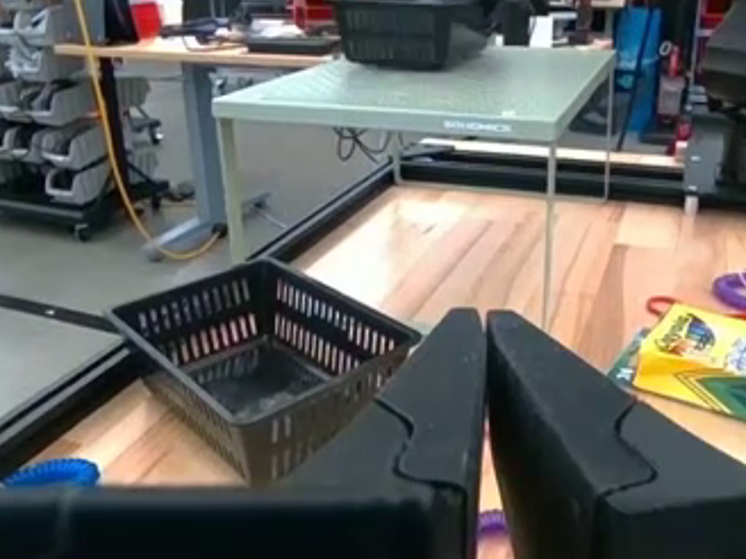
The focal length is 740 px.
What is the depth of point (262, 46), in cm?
217.1
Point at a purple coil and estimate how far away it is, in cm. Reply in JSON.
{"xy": [744, 291], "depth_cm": 53.4}
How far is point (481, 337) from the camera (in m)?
0.095
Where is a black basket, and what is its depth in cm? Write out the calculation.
Location: (405, 28)
Opposite edges: (340, 28), (483, 28)
Apparent span = 483 - 340 = 143 px
Actual span ~ 12.2 cm
Depth = focal length * actual span / apparent span = 740 * 12.2 / 143 = 63.1 cm
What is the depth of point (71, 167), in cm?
270.1
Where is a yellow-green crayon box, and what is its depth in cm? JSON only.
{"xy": [728, 364], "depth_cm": 41.0}
